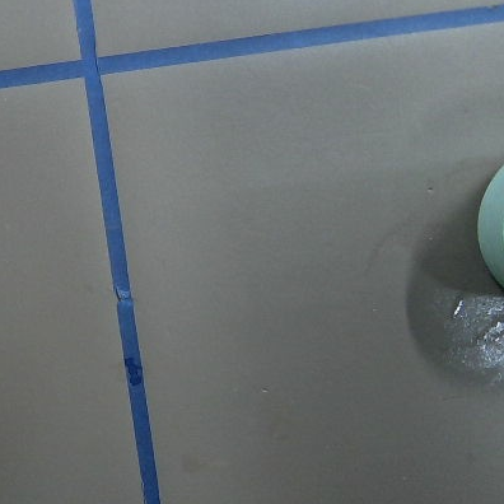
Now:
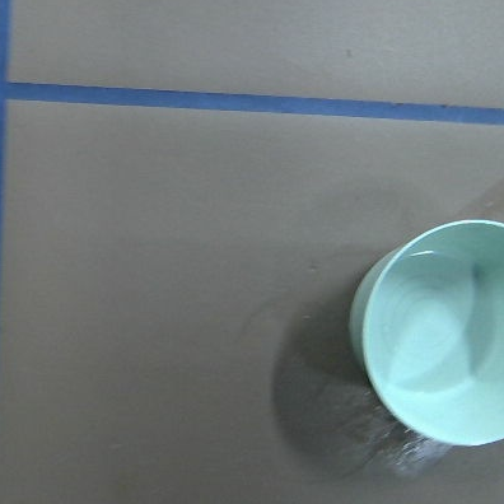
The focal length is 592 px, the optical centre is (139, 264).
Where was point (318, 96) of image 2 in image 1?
[412, 12]
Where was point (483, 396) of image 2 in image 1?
out of view
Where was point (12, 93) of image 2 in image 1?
[104, 68]
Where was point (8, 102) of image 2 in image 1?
[102, 78]
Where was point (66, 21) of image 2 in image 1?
out of view
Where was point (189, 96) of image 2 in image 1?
[280, 37]
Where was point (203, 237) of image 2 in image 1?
[316, 177]
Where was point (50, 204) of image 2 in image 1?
[161, 171]
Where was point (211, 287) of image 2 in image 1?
[332, 225]
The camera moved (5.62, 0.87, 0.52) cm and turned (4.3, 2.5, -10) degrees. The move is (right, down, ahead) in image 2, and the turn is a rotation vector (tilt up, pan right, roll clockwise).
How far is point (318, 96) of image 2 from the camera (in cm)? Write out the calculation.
In image 1: (412, 12)
Lens distortion: small
With the camera's turn undone = (412, 12) rotated by (-4.3, -2.5, 10) degrees = (409, 113)
Parallax in x = 409 - 318 = 91 px
Pixels from centre = 409 - 139 = 270 px
Depth = (focal length * move right - pixels from centre * move ahead) / parallax = (592 * 5.62 - 270 * 0.52) / 91 = (3327.04 - 140.4) / 91 = 3186.64 / 91 = 35.0 cm
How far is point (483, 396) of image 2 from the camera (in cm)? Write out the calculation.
In image 1: out of view, so can't triangulate
Depth: about 34.5 cm
